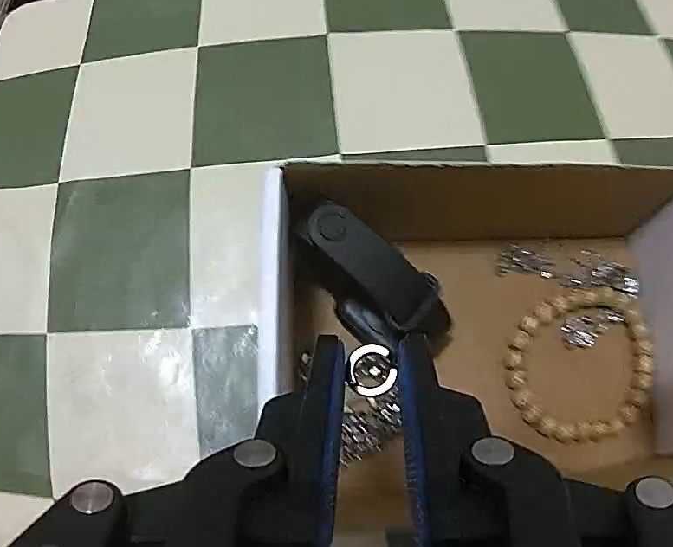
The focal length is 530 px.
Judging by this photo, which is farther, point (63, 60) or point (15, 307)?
point (63, 60)

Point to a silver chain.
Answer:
[363, 425]

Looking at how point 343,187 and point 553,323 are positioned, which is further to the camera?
point 553,323

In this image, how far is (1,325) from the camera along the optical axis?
9.06 inches

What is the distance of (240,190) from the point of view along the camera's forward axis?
0.829 ft

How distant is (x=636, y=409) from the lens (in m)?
0.216

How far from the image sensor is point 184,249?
0.244 m

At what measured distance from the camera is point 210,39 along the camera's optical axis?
27.9cm

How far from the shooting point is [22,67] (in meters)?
0.275

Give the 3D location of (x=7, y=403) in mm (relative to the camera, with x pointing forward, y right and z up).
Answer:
(220, -161, -68)

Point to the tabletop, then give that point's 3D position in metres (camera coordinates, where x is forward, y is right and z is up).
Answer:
(155, 109), at (0.265, -0.099, 0.086)

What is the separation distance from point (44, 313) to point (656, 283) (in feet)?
0.968

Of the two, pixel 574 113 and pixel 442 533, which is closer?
pixel 442 533

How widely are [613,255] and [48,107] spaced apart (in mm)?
322

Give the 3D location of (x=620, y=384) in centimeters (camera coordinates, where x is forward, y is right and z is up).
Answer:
(22.5, 13.4, -5.7)

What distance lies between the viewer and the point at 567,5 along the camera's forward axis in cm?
29.3

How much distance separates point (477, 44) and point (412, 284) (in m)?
0.172

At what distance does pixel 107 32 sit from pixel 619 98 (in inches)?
12.46

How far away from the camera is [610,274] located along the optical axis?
23.9 centimetres
